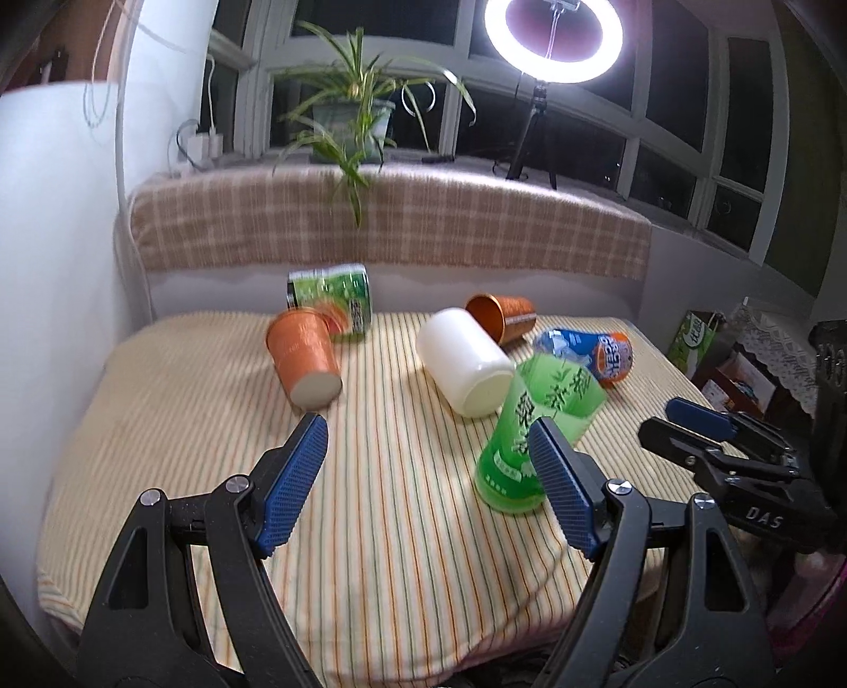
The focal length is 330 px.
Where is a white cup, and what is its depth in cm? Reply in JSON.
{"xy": [471, 371], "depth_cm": 28.1}
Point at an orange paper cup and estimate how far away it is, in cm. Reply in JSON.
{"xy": [298, 342], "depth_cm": 28.9}
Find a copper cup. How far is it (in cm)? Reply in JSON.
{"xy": [507, 318], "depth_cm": 38.2}
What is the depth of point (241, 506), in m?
0.065
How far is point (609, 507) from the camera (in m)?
0.068
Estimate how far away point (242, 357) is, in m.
0.345
